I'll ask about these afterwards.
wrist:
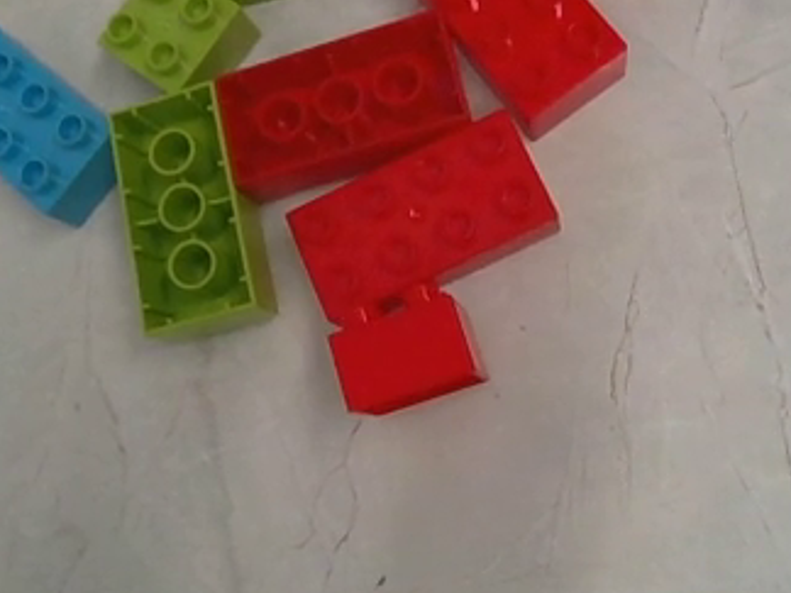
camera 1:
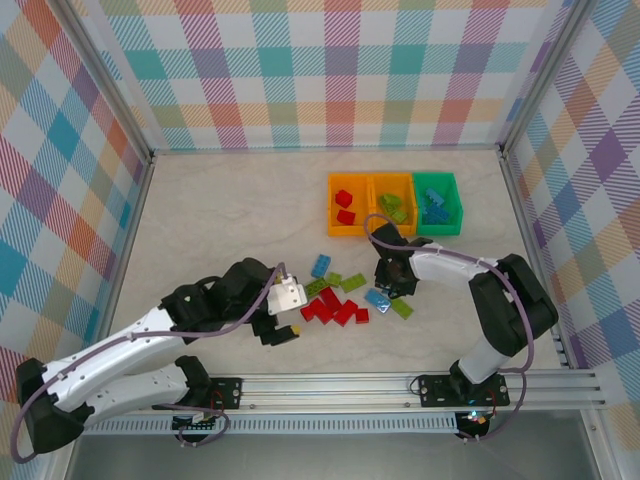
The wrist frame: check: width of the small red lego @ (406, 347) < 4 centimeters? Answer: Yes
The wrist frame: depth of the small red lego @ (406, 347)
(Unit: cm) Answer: 22.4 centimeters
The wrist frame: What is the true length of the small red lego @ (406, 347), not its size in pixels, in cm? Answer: 3.2 centimeters
